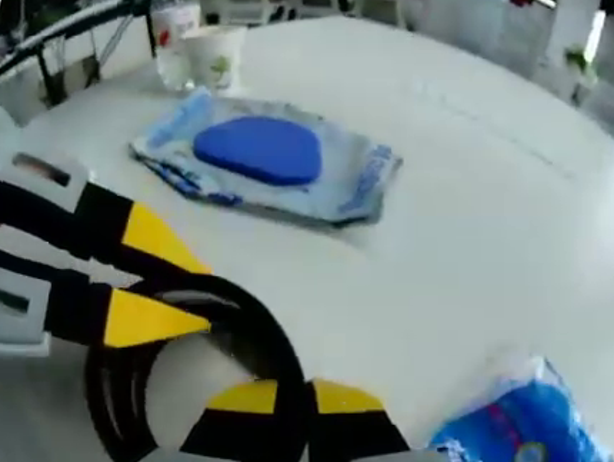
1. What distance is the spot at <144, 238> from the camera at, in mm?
Roughly 106 mm from the viewpoint.
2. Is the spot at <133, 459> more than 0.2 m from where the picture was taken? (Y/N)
N
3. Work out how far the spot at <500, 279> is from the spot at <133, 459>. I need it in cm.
I get 22.5 cm.
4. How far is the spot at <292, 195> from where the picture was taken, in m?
It's about 0.192 m away.
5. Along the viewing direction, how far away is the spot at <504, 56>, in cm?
Maybe 74.0 cm.
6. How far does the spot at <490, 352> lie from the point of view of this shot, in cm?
13.6 cm, roughly.
